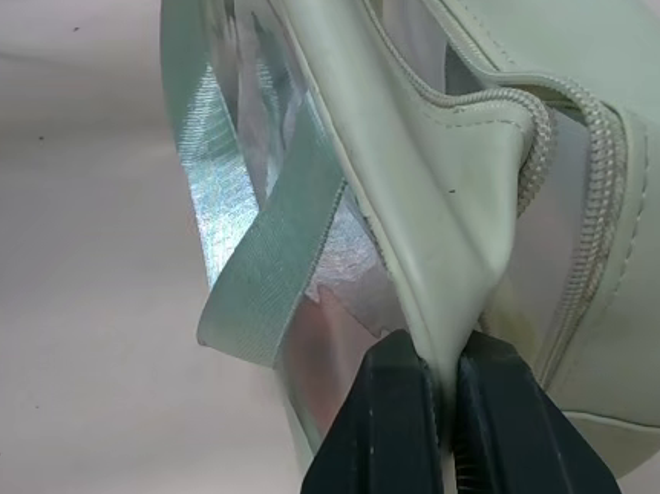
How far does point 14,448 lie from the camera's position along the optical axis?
0.701ft

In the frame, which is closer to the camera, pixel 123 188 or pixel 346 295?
pixel 346 295

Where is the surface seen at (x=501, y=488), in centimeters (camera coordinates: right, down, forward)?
(1.8, 2.5, 6.0)

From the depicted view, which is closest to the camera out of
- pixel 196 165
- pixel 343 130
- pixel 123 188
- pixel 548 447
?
pixel 548 447

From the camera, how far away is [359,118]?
0.298ft

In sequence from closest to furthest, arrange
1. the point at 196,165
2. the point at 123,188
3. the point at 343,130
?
the point at 343,130
the point at 196,165
the point at 123,188

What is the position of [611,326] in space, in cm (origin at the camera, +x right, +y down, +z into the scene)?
(4.8, 1.4, 9.9)

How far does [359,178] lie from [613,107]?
0.135 feet

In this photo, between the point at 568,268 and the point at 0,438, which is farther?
the point at 0,438

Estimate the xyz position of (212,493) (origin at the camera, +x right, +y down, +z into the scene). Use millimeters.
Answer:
(-40, 84, 203)

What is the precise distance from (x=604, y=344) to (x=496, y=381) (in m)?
0.04

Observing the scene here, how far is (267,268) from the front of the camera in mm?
130

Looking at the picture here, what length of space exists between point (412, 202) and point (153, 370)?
17.5cm

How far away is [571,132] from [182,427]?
17.6 centimetres

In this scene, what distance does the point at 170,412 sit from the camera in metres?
0.22

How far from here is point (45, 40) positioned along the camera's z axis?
0.37 m

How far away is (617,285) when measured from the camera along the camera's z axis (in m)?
0.10

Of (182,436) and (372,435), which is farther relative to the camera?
(182,436)

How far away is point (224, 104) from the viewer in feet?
0.68

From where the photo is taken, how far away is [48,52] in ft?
1.18

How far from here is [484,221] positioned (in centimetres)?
8.7

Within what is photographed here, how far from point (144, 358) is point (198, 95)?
101 mm

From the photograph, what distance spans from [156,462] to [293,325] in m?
0.10
